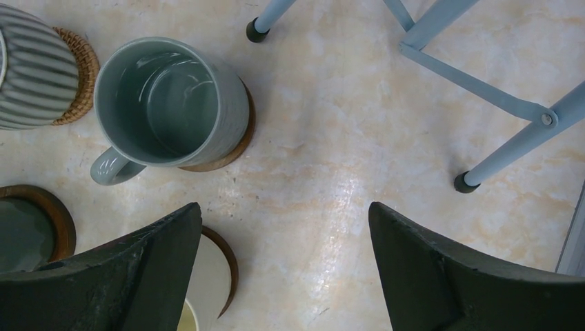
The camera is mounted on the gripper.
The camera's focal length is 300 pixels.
**Please compute the straight-line distance between the spot at column 513, row 191 and the grey-blue cup near column 169, row 103.**
~35.3 cm

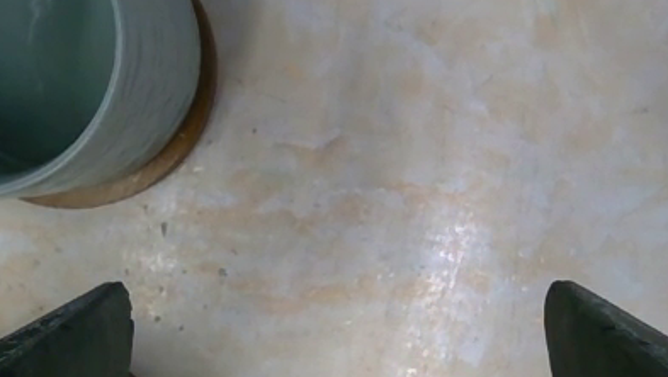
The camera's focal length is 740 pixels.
**Please compute the straight-line distance between the spot at column 181, row 116 and the spot at column 172, row 279.**
~6.9 cm

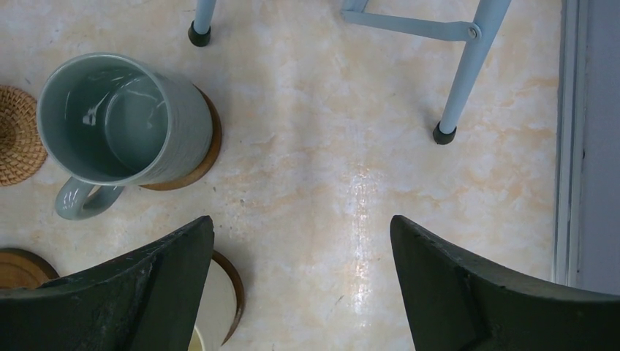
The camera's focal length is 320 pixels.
**Please compute the straight-line distance between the spot at column 562, row 227 and the tan woven coaster near column 16, row 134.**
~54.8 cm

